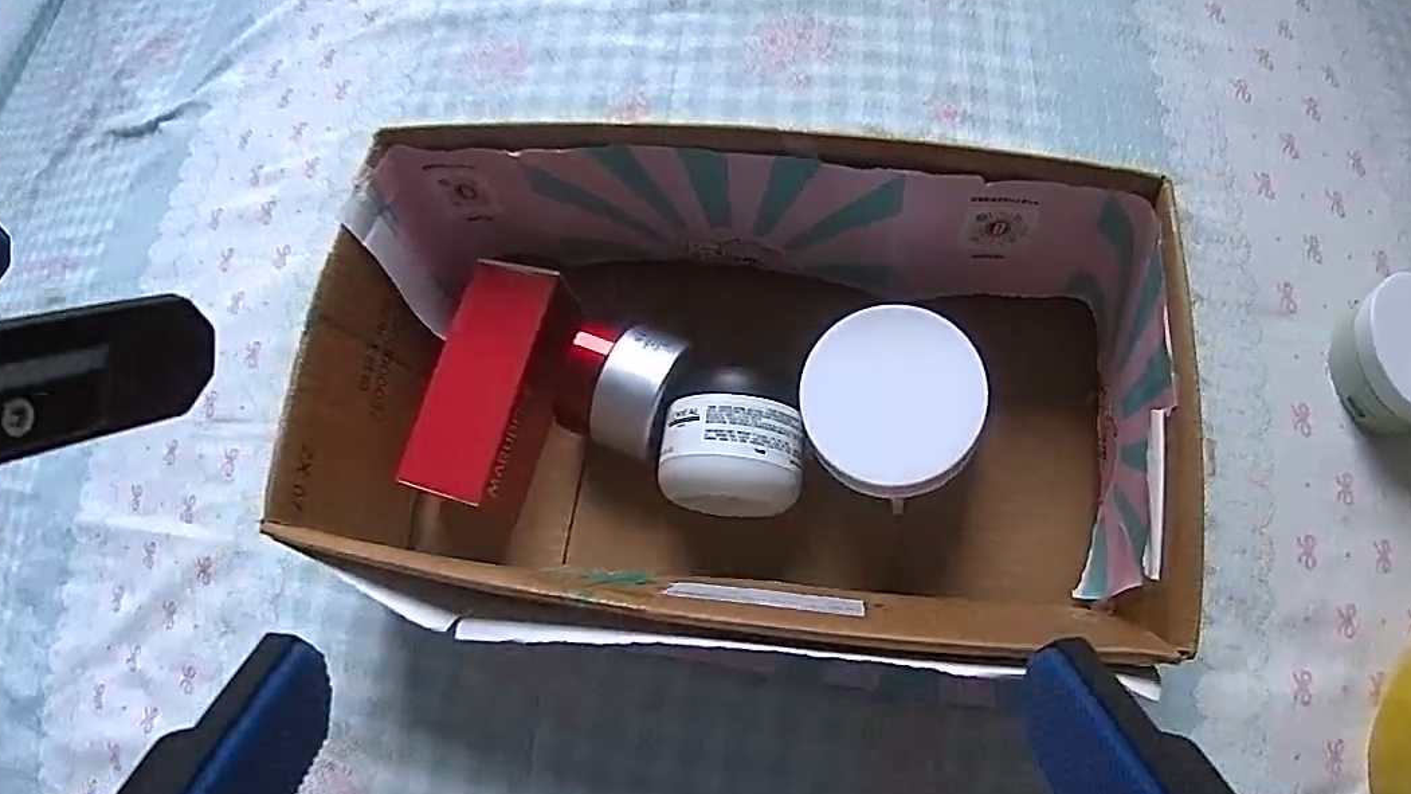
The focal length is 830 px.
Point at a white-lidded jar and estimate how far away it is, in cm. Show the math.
Pixel: (894, 386)
Edge pixels: (807, 357), (977, 442)
Apparent size = sqrt((977 - 807)^2 + (442 - 357)^2) = 190 px
True size ≈ 6.7 cm
Depth = focal length * true size / apparent size = 830 * 6.7 / 190 = 29.3 cm
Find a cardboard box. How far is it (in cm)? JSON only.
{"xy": [976, 574], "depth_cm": 30.1}
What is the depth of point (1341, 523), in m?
0.271
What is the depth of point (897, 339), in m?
0.284
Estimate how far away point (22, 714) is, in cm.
37.0
